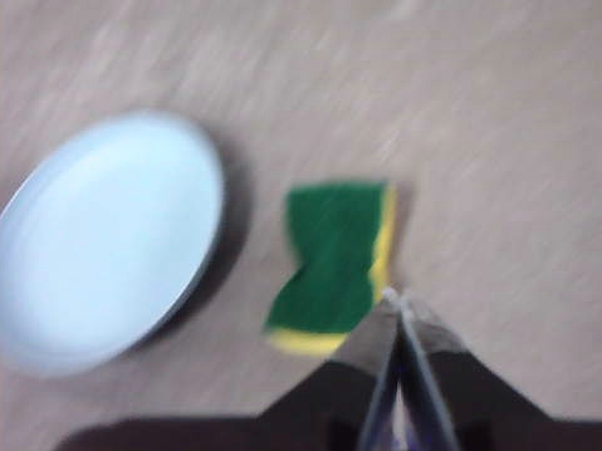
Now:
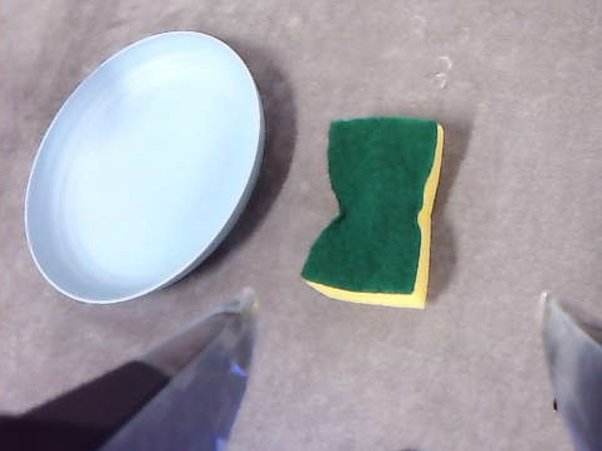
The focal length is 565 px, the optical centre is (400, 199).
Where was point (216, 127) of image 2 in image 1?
[174, 203]
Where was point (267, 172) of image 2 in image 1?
[224, 242]
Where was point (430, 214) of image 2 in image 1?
[383, 267]
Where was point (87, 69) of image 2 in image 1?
[42, 155]
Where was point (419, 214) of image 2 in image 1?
[373, 266]
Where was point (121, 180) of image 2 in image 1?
[75, 258]
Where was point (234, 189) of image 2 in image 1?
[192, 258]
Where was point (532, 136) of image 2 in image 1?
[469, 195]
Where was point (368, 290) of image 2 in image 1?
[329, 339]
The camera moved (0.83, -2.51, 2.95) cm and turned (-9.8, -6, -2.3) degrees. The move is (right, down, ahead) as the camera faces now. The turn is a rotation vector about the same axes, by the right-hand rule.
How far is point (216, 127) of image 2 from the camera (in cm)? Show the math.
In image 1: (174, 203)
Lens distortion: small
Without the rotation = (174, 203) rotated by (9.8, 6, 2.3) degrees = (239, 99)
Shift in y = 99 - 127 = -28 px
Pixels from centre = 99 - 199 = -100 px
Depth = (focal length · move down - pixels from centre · move ahead) / shift = (565 · (-2.51) - (-100) · 2.95) / (-28) = (-1418.15 - (-295)) / (-28) = -1123.15 / (-28) = 40.1 cm
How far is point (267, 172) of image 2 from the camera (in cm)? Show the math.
In image 1: (224, 242)
Lens distortion: small
Without the rotation = (224, 242) rotated by (9.8, 6, 2.3) degrees = (287, 139)
Shift in y = 139 - 172 = -33 px
Pixels from centre = 139 - 199 = -60 px
Depth = (focal length · move down - pixels from centre · move ahead) / shift = (565 · (-2.51) - (-60) · 2.95) / (-33) = (-1418.15 - (-177)) / (-33) = -1241.15 / (-33) = 37.6 cm
